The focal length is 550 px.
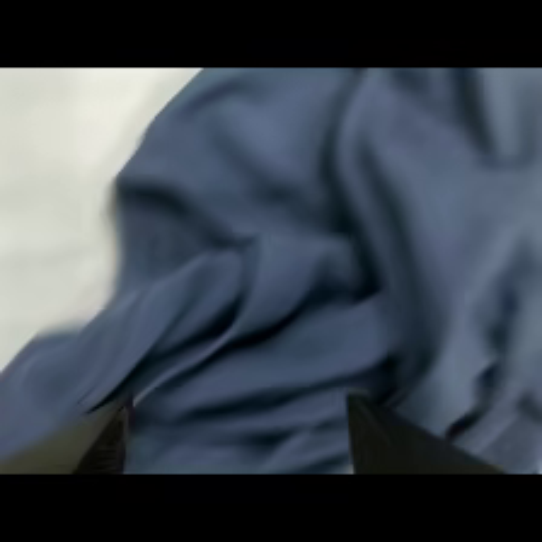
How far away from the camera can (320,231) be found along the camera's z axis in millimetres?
323

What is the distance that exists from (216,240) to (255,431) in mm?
109

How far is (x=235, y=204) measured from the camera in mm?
319

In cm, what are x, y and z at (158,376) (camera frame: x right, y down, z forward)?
(-4.1, 4.0, 29.5)

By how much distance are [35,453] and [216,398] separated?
16.2 centimetres

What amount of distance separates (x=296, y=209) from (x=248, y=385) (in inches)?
4.19

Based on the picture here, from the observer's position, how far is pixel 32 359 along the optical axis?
29.6 cm

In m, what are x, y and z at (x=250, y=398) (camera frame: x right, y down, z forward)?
(0.008, 0.053, 0.301)

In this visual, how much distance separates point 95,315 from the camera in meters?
0.31

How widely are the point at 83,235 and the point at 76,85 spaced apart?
0.09 meters

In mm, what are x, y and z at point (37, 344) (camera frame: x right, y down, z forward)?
(-107, 24, 300)

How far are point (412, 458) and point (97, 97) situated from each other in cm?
27.3

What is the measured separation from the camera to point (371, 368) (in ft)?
1.01

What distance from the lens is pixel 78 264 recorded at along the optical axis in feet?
1.02

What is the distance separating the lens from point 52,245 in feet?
1.02

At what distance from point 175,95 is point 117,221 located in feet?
0.28

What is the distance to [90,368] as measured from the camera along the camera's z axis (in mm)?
294

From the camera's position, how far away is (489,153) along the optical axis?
0.33 meters
